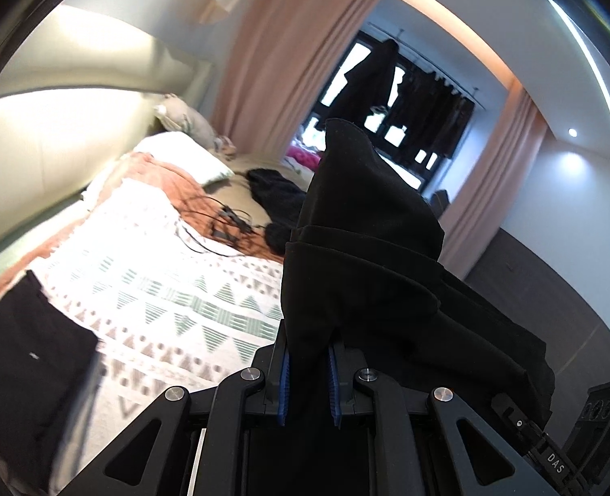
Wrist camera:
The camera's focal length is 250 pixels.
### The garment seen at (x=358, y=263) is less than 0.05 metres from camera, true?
no

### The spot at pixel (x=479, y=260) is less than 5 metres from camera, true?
yes

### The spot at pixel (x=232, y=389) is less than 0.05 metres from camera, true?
no

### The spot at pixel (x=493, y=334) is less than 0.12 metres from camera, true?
no

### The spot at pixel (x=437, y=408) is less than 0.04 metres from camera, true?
no

